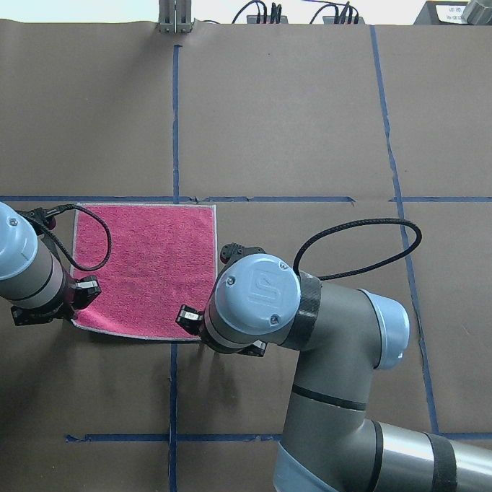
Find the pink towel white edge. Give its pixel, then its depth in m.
(164, 258), 0.853 m
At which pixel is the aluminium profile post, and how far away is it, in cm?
(174, 16), 99.2 cm
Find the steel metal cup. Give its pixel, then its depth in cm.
(477, 11), 107.7 cm
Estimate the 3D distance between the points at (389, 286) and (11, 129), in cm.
73.3
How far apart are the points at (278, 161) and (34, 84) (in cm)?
49.4
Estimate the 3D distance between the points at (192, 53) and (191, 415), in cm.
69.9
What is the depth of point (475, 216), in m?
0.893
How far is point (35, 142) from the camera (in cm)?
93.6
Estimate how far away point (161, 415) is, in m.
0.765
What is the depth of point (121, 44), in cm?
102.1
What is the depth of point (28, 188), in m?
0.902
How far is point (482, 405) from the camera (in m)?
0.780
